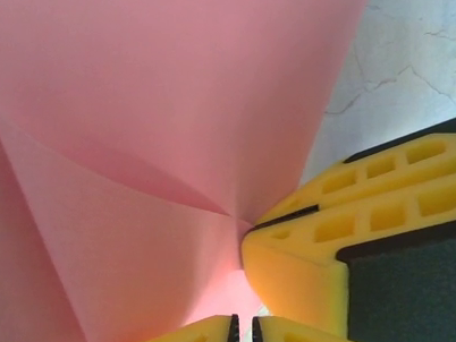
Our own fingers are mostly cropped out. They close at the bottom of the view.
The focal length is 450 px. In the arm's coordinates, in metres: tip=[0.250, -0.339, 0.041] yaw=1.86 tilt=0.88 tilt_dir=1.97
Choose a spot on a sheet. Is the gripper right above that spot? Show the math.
Sheet: at (158, 67)
Where the gripper would land: (174, 296)
Error right in the picture ≈ -0.001 m
Error up in the picture ≈ 0.054 m
Picture right, in the arm's axes = (cos(yaw), sin(yaw)) = (cos(1.86), sin(1.86)) = (-0.285, 0.958)
Picture up, in the arm's axes = (-sin(yaw), cos(yaw)) = (-0.958, -0.285)
Move = error right * picture right + error up * picture up = -0.001 * (-0.285, 0.958) + 0.054 * (-0.958, -0.285) = (-0.051, -0.016) m
Goal = tip + move = (0.250, -0.339) + (-0.051, -0.016) = (0.199, -0.355) m
Distance to move = sqrt((-0.051)^2 + (-0.016)^2) = 0.053 m
Lined up (within 0.02 m)? 0.053 >= 0.02, so no
